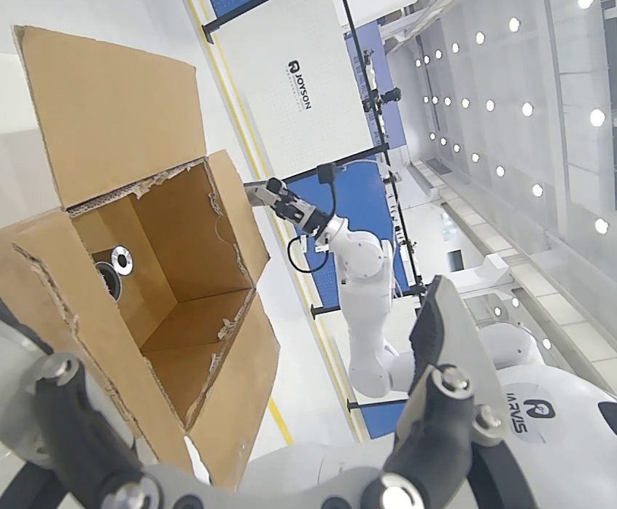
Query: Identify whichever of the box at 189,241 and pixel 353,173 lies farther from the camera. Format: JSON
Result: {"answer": "pixel 353,173"}
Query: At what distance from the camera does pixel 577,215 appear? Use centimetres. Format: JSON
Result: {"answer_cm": 561.3}
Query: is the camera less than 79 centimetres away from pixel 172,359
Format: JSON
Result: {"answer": true}
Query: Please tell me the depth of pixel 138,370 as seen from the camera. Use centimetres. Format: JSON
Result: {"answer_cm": 28.0}
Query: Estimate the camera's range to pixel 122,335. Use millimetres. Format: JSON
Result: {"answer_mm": 271}
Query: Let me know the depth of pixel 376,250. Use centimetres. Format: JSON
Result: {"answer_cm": 69.0}
